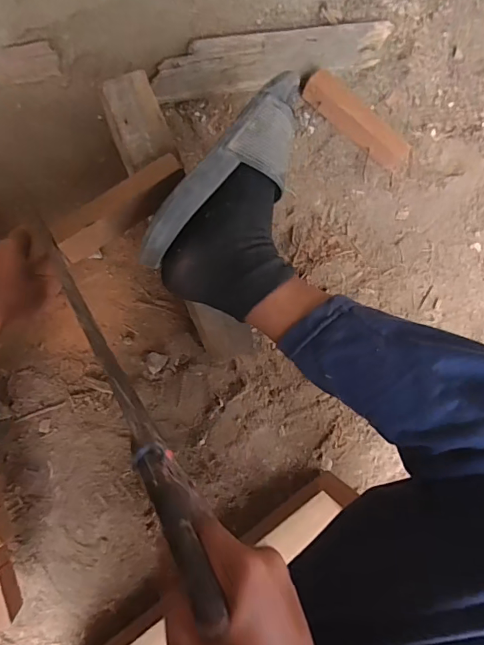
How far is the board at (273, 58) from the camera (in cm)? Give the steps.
Edges: (156, 75), (384, 43)
Physical size ~ 33.5 cm
Size in the image = sqrt((384 - 156)**2 + (75 - 43)**2) = 230 px
Focal length ~ 450 px
Depth = focal length * physical size / size in the image = 450 * 33.5 / 230 = 65.5 cm
